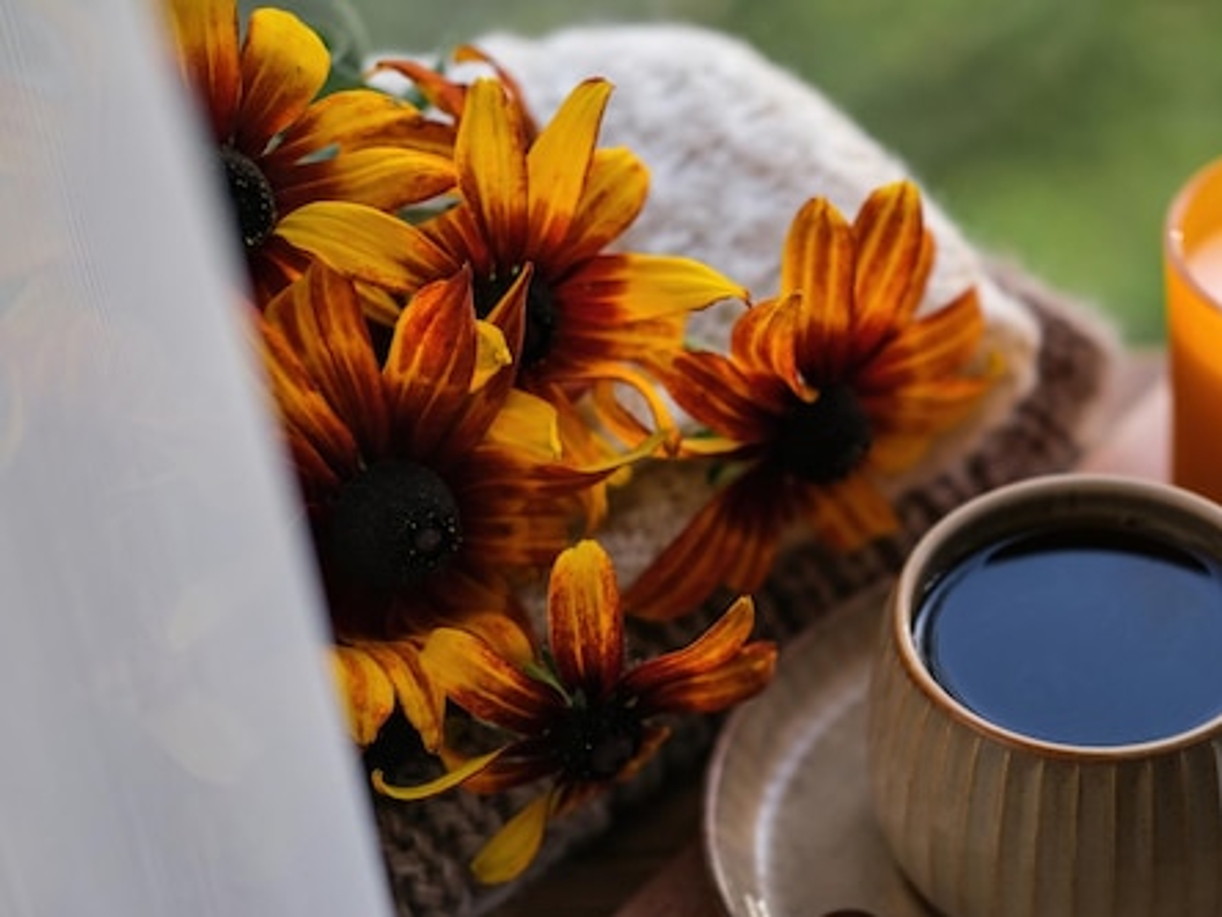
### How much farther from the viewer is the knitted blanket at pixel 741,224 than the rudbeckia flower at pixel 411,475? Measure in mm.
112 mm

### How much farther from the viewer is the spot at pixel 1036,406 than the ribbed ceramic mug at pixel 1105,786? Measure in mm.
170 mm

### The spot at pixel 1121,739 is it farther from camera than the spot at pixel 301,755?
yes

